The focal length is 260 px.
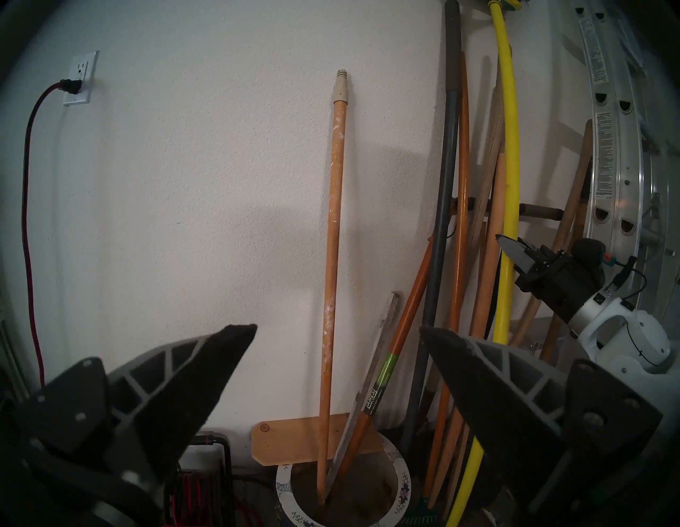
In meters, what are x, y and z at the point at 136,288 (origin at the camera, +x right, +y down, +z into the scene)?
(-0.446, 0.058, 0.522)

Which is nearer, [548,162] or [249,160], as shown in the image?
[249,160]

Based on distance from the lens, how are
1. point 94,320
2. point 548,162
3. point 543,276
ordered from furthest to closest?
point 548,162 → point 94,320 → point 543,276

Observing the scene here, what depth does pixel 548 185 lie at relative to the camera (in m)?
0.72

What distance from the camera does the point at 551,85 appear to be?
612 mm

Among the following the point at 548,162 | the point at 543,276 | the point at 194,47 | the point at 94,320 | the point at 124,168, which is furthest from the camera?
the point at 548,162

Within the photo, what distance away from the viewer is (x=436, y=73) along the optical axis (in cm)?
53.4

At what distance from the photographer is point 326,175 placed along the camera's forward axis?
55.1cm

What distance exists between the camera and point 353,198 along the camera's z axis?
58.3 centimetres

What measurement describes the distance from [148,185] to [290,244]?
0.31 m

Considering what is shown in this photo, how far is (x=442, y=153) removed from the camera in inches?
21.56

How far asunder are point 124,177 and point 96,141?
97mm

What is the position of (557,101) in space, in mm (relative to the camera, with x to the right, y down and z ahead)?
(675, -493, 636)

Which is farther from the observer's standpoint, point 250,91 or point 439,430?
point 439,430

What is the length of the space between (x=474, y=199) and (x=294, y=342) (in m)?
0.58

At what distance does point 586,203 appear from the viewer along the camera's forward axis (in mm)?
674

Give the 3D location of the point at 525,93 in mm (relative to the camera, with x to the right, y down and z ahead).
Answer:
(519, -467, 603)

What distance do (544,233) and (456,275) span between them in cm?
48.3

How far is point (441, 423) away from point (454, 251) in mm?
470

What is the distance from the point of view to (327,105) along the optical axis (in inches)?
19.84

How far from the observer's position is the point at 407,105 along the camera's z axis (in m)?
0.54

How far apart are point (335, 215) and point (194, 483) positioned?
2.814 ft

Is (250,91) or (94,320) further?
(94,320)
